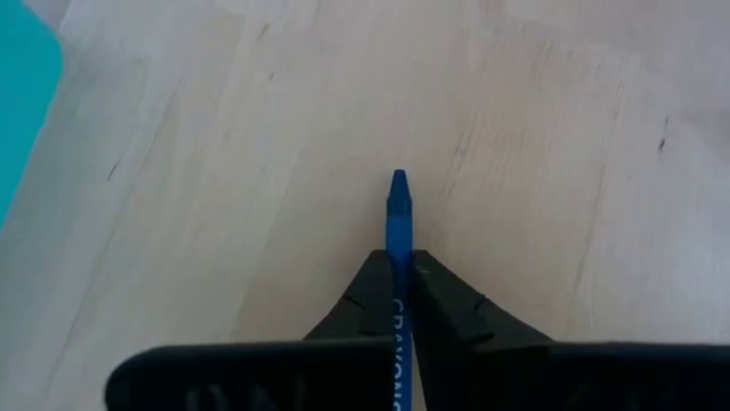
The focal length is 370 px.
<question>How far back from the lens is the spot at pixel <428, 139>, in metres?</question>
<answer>Its depth is about 0.116 metres.</answer>
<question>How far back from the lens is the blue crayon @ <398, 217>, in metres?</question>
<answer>Its depth is about 0.109 metres.</answer>
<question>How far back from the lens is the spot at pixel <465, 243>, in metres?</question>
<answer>Its depth is about 0.112 metres.</answer>
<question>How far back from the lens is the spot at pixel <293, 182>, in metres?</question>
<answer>Its depth is about 0.115 metres.</answer>
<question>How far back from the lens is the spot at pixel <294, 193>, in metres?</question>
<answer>Its depth is about 0.114 metres.</answer>
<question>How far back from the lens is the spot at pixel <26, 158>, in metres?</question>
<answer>Its depth is about 0.116 metres.</answer>
